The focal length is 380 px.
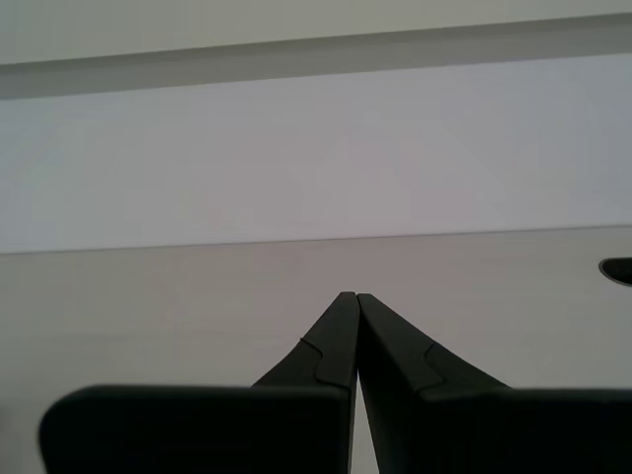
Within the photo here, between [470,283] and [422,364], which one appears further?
[470,283]

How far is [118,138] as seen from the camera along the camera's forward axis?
0.535 metres

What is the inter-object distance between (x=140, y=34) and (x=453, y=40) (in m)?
0.361

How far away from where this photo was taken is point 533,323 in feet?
1.407

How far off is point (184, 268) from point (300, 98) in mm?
299

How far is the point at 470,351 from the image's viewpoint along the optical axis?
409 millimetres

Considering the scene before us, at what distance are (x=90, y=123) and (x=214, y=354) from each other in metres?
0.366

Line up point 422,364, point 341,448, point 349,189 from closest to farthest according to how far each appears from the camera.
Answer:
1. point 341,448
2. point 422,364
3. point 349,189

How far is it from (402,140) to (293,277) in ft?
0.784

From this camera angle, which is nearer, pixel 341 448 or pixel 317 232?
pixel 341 448

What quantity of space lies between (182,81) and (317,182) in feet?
0.728

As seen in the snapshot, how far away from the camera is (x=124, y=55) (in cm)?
43.9

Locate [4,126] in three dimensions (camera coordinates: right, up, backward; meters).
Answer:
(-0.449, 0.159, -0.533)

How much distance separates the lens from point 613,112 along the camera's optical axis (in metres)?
0.482

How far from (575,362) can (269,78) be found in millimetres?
473

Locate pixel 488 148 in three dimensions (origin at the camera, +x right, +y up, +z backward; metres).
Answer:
(0.226, 0.123, -0.515)

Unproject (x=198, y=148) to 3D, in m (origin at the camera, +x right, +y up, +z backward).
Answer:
(-0.174, 0.128, -0.537)

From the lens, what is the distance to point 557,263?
1.667 feet

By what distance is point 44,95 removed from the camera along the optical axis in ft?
1.666

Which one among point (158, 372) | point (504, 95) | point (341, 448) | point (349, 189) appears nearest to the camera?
point (341, 448)

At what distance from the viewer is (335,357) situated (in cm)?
6.6

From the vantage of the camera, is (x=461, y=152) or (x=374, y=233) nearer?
(x=461, y=152)

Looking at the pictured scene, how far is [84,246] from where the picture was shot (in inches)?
25.08
